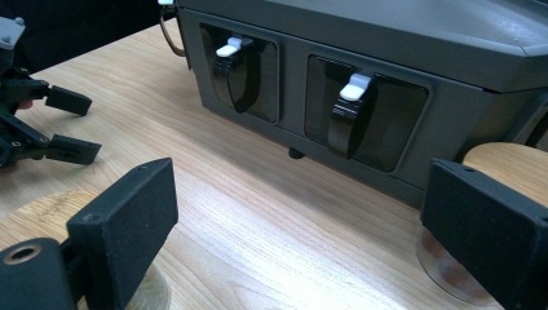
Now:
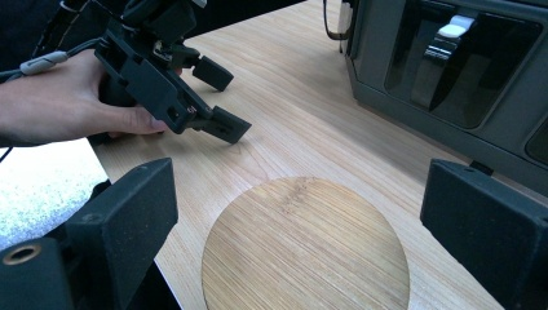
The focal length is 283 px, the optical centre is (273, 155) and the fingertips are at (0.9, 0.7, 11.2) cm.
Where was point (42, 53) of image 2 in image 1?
out of view
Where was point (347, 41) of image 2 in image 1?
[188, 59]
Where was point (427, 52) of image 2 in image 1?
[216, 68]
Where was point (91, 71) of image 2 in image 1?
out of view
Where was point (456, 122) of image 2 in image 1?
[265, 118]
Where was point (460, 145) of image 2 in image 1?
[277, 136]
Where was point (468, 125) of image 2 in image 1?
[273, 120]
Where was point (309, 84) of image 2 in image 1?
[169, 98]
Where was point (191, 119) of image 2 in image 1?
[20, 152]
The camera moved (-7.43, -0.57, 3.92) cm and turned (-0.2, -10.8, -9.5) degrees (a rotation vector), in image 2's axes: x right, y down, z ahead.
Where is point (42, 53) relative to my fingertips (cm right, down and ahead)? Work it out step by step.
In image 1: out of view, so can't triangulate
Depth by eye ~ 18.6 cm
Right of the camera ~ -15.4 cm
Down from the camera ~ -6.8 cm
From the fingertips = (right, down, depth) - fingertips = (-15.4, -6.8, 18.6) - (0.9, 0.7, 11.2) = (-16.3, -7.5, 7.4) cm
Is that point where the fingertips would close? no
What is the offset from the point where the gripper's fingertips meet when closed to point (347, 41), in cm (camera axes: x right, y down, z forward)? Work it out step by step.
In image 1: (188, 59)
Lens distortion: small
Corrected for the turn = (188, 59) rotated by (0.2, 10.8, 9.5) degrees = (260, 53)
Disparity in x = 260 - 347 = -87 px
Pixels from centre = 260 - 273 = -13 px
Depth = (focal length * move right - pixels from centre * move ahead) / disparity = (283 * (-7.43) - (-13) * 3.92) / (-87) = (-2102.69 - (-50.96)) / (-87) = -2051.73 / (-87) = 23.6 cm
Right of the camera = (x - centre x) * depth / focal length = (347 - 273) * 23.6 / 283 = 6.2 cm
Down from the camera = (y - centre y) * depth / focal length = (41 - 155) * 23.6 / 283 = -9.5 cm
From the fingertips = (right, down, depth) - fingertips = (6.2, -9.5, 23.6) - (0.9, 0.7, 11.2) = (5.3, -10.2, 12.4) cm
Is that point where the fingertips would close? no
